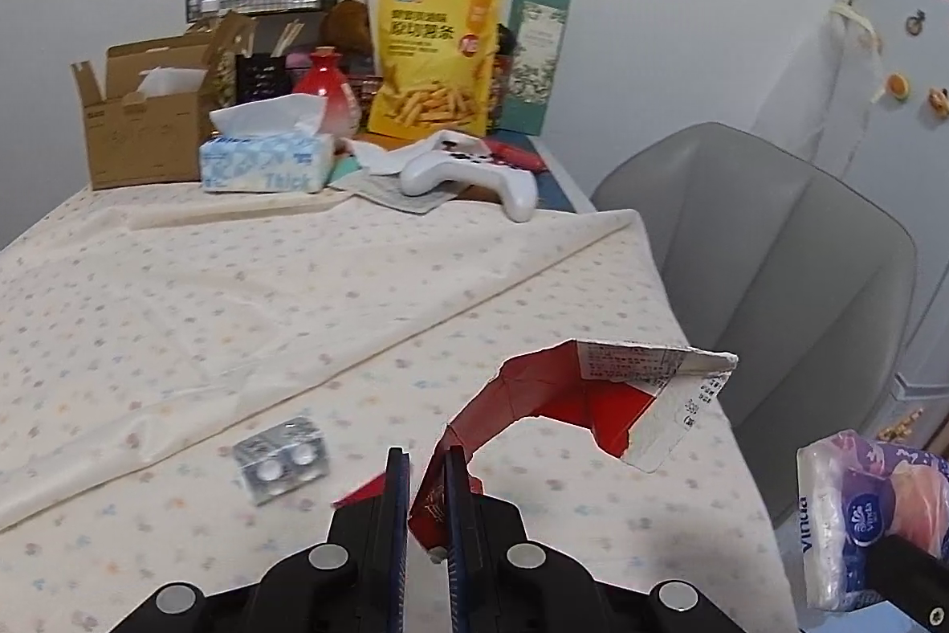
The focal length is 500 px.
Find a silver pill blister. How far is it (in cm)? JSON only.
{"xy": [284, 458], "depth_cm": 21.6}
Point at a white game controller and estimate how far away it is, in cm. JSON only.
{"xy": [468, 169], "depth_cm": 52.8}
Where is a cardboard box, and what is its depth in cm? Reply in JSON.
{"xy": [140, 129], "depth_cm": 48.3}
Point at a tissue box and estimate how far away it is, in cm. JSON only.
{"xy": [266, 156], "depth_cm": 48.2}
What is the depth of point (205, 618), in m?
0.06
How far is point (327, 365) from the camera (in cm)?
29.5
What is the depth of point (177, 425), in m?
0.24
